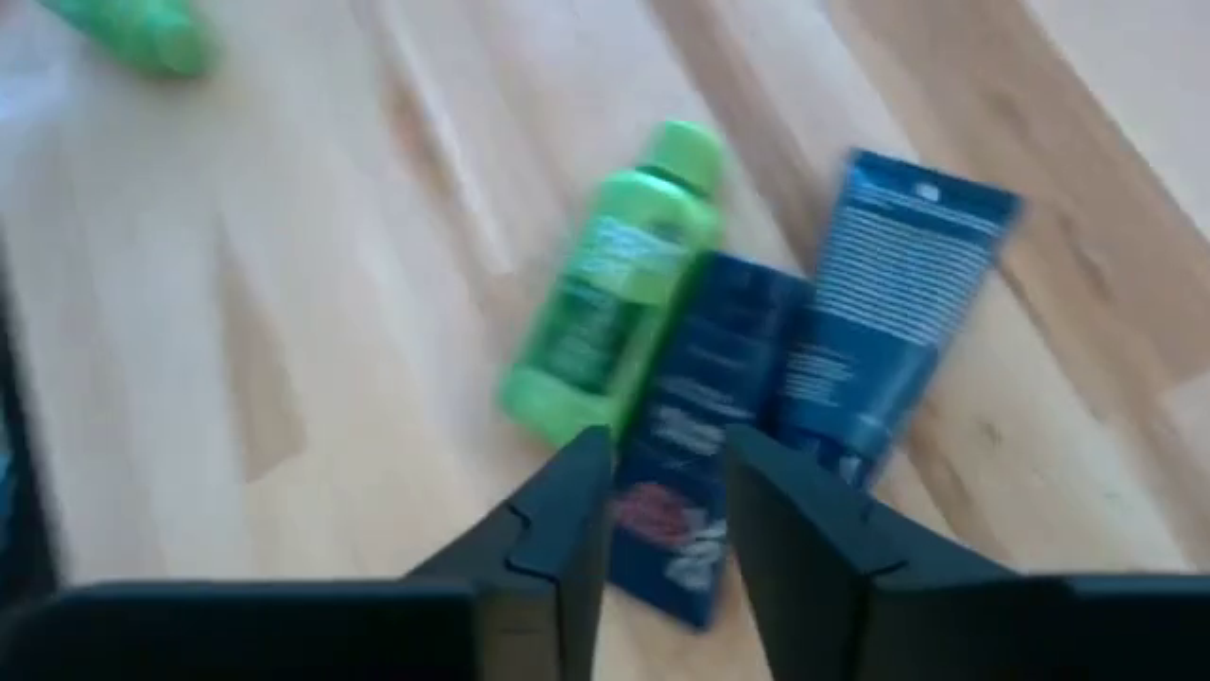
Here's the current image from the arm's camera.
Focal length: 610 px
Is it wrong to say that the green bottle located at (573, 381) sits right of the blue tube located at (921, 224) from the camera's point of view?
Answer:
yes
If the image is revealed gradually from the bottom up, which of the green bottle located at (573, 381) or the blue tube appears last?
Answer:
the blue tube
Does nudging the green bottle located at (573, 381) toward the right edge of the picture mean closing in on the blue tube sideways?
Answer:
yes
